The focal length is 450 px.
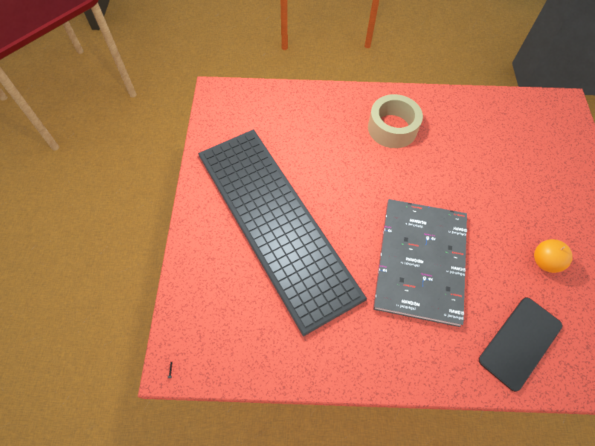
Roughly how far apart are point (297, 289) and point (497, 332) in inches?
13.83

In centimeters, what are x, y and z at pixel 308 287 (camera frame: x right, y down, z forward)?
(1.9, 11.3, 78.7)

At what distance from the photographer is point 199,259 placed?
2.715ft

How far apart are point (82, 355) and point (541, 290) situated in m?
1.285

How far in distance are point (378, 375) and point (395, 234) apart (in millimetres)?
257

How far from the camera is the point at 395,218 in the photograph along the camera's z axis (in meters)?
0.856

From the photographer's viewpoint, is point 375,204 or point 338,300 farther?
point 375,204

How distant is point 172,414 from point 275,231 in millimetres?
797

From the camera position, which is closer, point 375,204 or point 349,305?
point 349,305

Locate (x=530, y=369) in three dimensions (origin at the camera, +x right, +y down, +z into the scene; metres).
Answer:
(0.383, 0.240, 0.735)

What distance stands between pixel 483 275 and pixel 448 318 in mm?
121

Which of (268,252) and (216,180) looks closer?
(268,252)

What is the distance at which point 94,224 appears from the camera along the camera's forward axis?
5.274ft

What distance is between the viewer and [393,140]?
3.050 feet

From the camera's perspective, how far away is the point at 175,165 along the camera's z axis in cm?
173.1

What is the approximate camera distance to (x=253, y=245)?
827mm

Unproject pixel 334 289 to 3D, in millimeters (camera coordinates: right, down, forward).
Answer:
(65, 117, 786)

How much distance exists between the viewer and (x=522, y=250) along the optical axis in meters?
0.844

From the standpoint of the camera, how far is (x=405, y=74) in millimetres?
1973

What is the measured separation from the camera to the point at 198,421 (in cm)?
130.8
